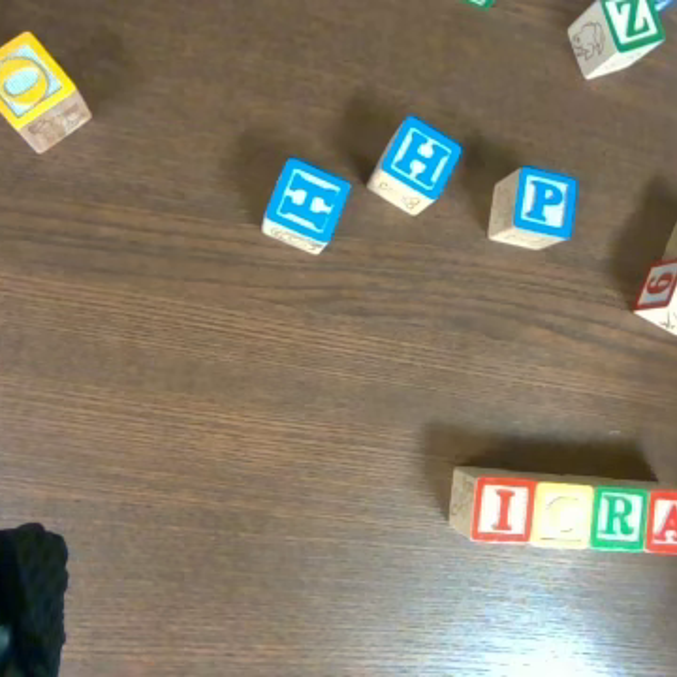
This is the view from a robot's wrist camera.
<question>my fingertips and the block @ (23,83), less than 0.1 metres apart?</question>
<answer>nope</answer>
<question>Forward gap along the tool axis between gripper tips and the blue-faced cube @ (309,200)? [m]</question>
<answer>0.197 metres</answer>
<question>Sideways, where's the blue-faced cube @ (309,200) compared to the fingertips? [m]</question>
<answer>0.024 metres left</answer>
